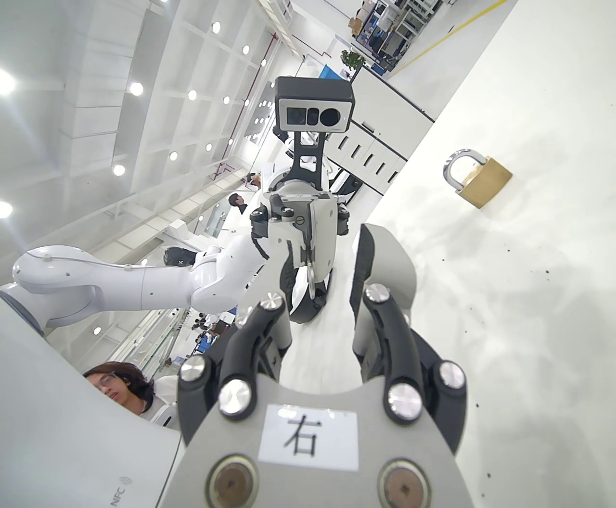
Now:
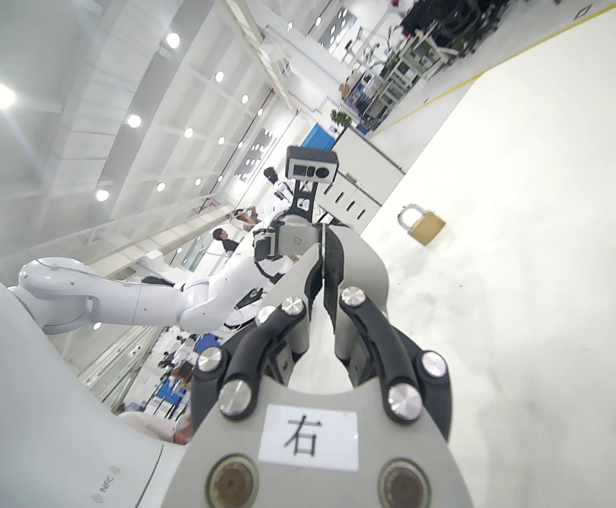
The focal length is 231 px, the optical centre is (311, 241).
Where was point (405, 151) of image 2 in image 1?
[429, 93]
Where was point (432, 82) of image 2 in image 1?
[457, 6]
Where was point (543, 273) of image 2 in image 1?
out of view
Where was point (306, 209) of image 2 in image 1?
[312, 168]
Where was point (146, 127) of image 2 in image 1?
[149, 94]
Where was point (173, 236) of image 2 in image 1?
[193, 204]
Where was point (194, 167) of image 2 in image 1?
[203, 131]
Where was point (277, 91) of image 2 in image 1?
[280, 36]
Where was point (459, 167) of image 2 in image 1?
[526, 96]
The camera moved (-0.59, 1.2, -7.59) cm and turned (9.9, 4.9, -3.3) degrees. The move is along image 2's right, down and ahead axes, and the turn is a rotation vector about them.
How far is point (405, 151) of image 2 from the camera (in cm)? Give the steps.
Match in image 1: (429, 93)
Lens distortion: small
With the camera's turn undone = (429, 93) rotated by (-9.9, -4.9, 3.3) degrees = (403, 154)
Shift in y = 154 - 151 = 3 px, too small to triangulate
Depth by eye ~ 309.5 cm
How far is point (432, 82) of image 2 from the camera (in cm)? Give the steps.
Match in image 1: (457, 6)
Lens distortion: too large to triangulate
Depth by eye ~ 433.2 cm
